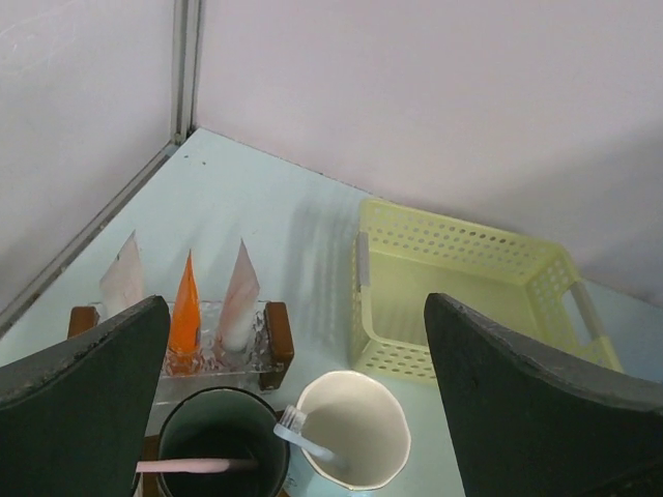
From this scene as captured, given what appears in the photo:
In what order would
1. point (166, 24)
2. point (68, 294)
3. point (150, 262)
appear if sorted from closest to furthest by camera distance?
point (68, 294) < point (150, 262) < point (166, 24)

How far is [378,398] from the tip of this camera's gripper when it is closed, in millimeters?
214

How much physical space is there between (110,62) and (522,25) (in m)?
0.486

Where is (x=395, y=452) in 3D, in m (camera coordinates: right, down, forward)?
(0.044, 0.144, 0.315)

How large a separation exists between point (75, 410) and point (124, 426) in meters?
0.026

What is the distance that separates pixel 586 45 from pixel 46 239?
0.675 metres

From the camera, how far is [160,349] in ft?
0.446

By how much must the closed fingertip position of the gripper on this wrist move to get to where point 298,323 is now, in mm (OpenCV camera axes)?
(-27, 68, 370)

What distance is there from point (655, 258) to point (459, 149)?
1.121ft

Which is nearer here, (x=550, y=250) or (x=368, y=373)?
(x=368, y=373)

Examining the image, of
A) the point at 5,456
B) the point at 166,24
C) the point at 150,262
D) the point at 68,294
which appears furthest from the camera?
the point at 166,24

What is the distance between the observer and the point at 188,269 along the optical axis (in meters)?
0.337

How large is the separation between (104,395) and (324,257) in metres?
0.506

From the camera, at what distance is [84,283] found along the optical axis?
472 millimetres

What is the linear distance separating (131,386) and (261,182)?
573 millimetres

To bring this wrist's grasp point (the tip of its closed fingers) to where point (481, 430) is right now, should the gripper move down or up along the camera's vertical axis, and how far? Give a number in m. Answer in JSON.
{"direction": "down", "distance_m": 0.023}

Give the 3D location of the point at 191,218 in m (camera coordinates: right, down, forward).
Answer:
(-0.186, -0.039, 0.578)

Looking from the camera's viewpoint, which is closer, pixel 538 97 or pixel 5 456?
pixel 5 456

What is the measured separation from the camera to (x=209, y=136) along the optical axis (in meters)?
0.706

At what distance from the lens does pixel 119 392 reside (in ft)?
0.344

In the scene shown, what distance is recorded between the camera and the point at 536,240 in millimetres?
620

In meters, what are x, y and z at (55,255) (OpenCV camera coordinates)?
(-0.344, 0.008, 0.529)

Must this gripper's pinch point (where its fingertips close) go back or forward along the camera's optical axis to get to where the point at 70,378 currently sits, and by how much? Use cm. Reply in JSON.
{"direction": "back", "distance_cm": 6.6}

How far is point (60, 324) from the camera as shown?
434mm

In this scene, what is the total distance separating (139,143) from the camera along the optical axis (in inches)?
25.10

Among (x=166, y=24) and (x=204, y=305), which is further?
(x=166, y=24)

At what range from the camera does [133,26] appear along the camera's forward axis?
1.688ft
